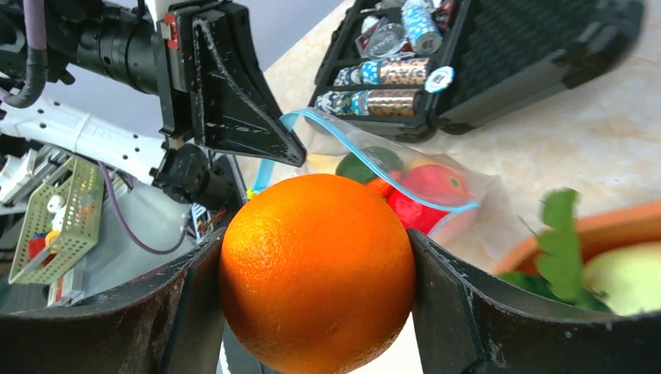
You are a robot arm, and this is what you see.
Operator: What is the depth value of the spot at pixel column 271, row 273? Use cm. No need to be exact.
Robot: 10cm
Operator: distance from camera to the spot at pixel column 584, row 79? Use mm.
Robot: 266mm
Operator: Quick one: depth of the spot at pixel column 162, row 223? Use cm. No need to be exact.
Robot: 71cm
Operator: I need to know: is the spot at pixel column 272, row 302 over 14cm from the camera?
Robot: no
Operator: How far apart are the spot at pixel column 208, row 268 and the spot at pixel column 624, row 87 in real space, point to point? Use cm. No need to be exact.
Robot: 48cm
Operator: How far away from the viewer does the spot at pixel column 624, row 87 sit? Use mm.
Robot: 378mm
